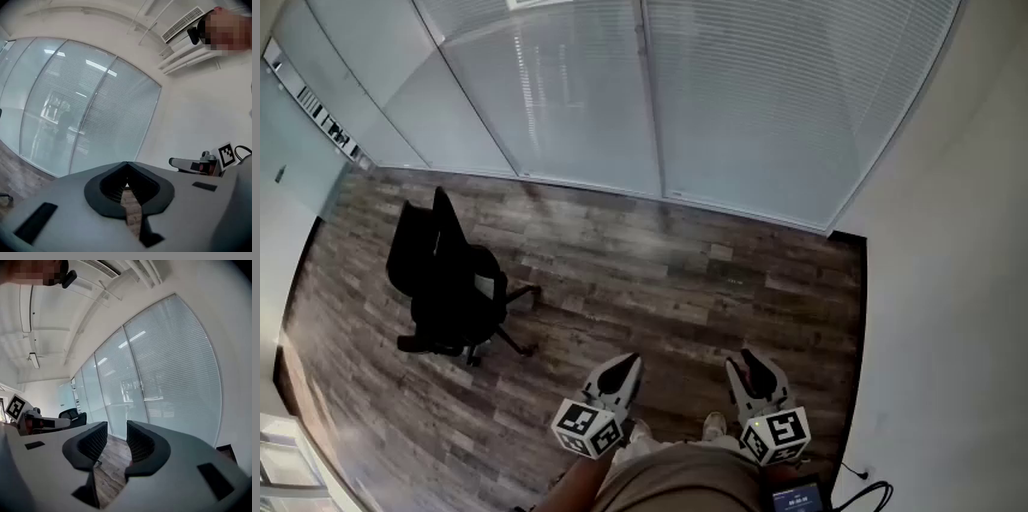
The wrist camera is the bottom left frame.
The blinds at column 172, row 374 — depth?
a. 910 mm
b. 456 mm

a

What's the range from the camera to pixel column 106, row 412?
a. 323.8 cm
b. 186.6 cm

b

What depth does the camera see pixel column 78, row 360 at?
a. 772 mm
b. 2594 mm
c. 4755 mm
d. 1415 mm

b

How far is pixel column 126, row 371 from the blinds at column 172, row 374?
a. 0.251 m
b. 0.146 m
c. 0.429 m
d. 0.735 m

d

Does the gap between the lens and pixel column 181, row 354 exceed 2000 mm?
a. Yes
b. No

b

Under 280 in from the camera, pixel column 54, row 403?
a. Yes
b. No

a

